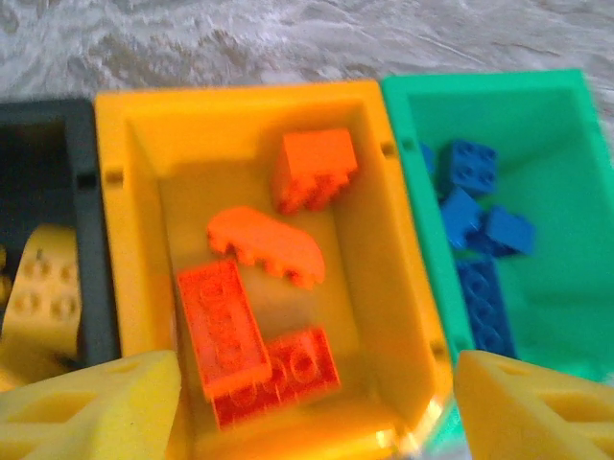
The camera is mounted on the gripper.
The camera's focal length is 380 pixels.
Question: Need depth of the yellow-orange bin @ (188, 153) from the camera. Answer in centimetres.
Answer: From where the picture was taken, the yellow-orange bin @ (188, 153) is about 18.3 centimetres away.

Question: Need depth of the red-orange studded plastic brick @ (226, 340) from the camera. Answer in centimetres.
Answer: From where the picture was taken, the red-orange studded plastic brick @ (226, 340) is about 17.8 centimetres away.

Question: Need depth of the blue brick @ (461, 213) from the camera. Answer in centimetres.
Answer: From where the picture was taken, the blue brick @ (461, 213) is about 21.9 centimetres away.

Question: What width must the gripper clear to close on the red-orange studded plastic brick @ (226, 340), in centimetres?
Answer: A gripper closing on the red-orange studded plastic brick @ (226, 340) needs an opening of about 3.0 centimetres.

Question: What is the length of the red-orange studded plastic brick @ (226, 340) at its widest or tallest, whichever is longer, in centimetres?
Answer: The longest measurement of the red-orange studded plastic brick @ (226, 340) is around 6.3 centimetres.

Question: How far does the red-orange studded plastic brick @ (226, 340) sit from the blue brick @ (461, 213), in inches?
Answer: Taking depth into account, the blue brick @ (461, 213) and the red-orange studded plastic brick @ (226, 340) are 5.8 inches apart.

